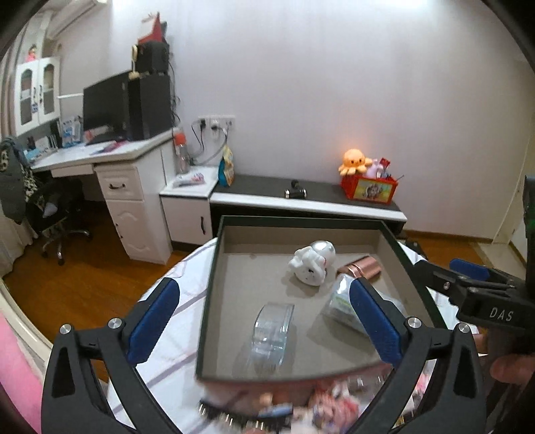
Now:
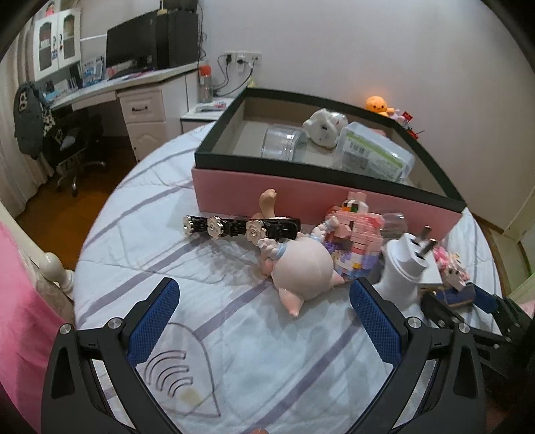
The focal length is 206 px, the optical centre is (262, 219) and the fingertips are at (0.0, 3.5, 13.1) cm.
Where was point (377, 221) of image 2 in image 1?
[354, 408]
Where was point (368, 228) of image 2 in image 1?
[346, 414]
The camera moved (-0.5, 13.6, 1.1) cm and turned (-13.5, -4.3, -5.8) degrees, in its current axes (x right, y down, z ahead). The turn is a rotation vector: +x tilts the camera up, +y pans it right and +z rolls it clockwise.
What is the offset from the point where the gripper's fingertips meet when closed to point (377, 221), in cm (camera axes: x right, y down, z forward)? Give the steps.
Match in image 1: (354, 408)
Lens distortion: too large to triangulate
Estimated depth ≈ 12.1 cm
Right of the camera ≈ 7.6 cm
Down from the camera ≈ 0.1 cm
From the fingertips = (right, down, depth) - fingertips = (7.6, 0.1, 12.1) - (0.0, 3.5, 13.1) = (7.6, -3.4, -1.0) cm
Would the fingertips close on that exact spot? no
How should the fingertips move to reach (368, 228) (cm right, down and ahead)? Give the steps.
Match in image 1: (346, 414)
Lens distortion: too large to triangulate
Estimated depth ≈ 12.0 cm
Right of the camera ≈ 6.8 cm
Down from the camera ≈ 0.5 cm
From the fingertips = (right, down, depth) - fingertips = (6.8, 0.5, 12.0) - (0.0, 3.5, 13.1) = (6.8, -3.0, -1.1) cm
Would the fingertips close on that exact spot? no
